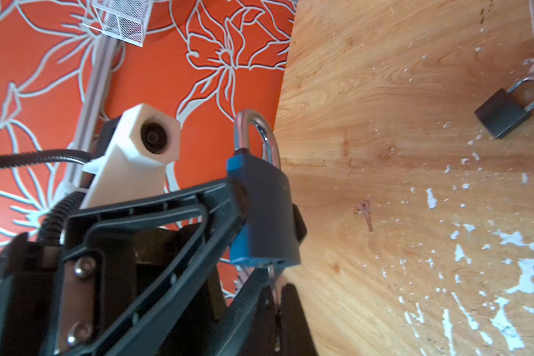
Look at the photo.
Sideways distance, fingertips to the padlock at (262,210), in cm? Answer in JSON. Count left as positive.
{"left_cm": 0.5}
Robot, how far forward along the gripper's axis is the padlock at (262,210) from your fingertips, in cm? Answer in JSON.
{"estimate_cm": 1.4}
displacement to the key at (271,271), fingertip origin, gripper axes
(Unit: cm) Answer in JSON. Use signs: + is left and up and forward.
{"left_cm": 0.2, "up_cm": 0.4, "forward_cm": 0.7}
